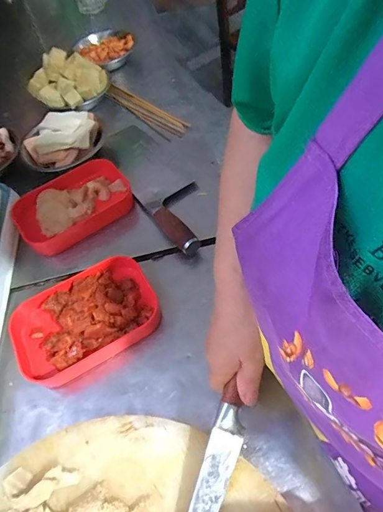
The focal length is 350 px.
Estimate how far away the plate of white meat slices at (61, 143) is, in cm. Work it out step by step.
Edge pixels: (22, 140), (99, 140)
Real span ≈ 14.0 cm
Apparent span = 99 − 22 = 77 px
Distance from the camera = focal length × real span / apparent span = 350 × 14.0 / 77 = 63.6 cm
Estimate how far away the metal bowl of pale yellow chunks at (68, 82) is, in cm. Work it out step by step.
Edge pixels: (43, 54), (105, 92)
Real span ≈ 14.9 cm
Apparent span = √((105 − 43)² + (92 − 54)²) = 73 px
Distance from the camera = focal length × real span / apparent span = 350 × 14.9 / 73 = 71.4 cm
